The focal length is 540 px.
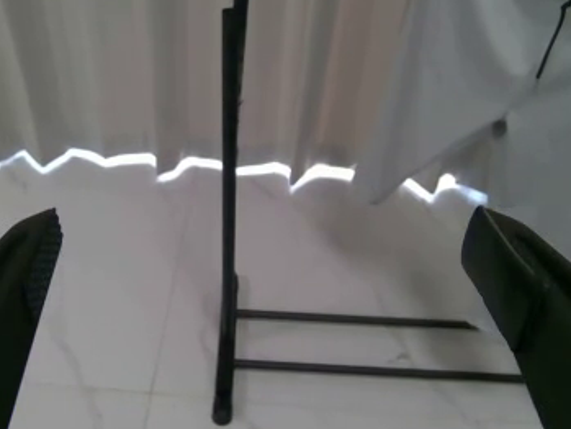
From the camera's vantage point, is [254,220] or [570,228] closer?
[570,228]

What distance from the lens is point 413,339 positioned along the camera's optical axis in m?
1.28

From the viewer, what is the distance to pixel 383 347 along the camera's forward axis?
4.119ft

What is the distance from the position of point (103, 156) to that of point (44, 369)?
2.590 ft

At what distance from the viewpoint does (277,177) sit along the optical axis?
173.5 centimetres

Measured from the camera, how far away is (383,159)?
1.04 metres

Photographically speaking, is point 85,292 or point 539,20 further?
point 85,292

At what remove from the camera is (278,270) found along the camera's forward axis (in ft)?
4.63

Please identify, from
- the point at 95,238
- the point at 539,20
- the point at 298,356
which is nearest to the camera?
the point at 539,20

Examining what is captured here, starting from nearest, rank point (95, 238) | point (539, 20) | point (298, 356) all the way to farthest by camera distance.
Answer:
point (539, 20)
point (298, 356)
point (95, 238)

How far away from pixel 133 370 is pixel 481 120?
83.6cm

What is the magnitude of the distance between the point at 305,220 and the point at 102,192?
2.027ft

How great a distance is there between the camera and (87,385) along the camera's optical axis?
1081 mm

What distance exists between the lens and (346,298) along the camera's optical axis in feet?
4.47

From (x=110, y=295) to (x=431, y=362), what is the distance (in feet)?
2.53

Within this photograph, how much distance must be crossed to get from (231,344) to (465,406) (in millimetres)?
512

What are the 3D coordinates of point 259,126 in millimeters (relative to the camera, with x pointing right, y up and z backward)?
(-83, 264, -1644)

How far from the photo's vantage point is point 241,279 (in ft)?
4.51

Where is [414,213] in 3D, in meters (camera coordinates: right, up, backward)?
(0.380, -0.001, -1.659)

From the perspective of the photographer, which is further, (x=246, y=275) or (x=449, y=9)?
(x=246, y=275)

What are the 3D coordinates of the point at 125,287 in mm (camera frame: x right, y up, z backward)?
(-403, -184, -1302)

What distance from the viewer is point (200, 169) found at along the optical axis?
5.661 ft

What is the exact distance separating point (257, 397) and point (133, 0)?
3.375ft
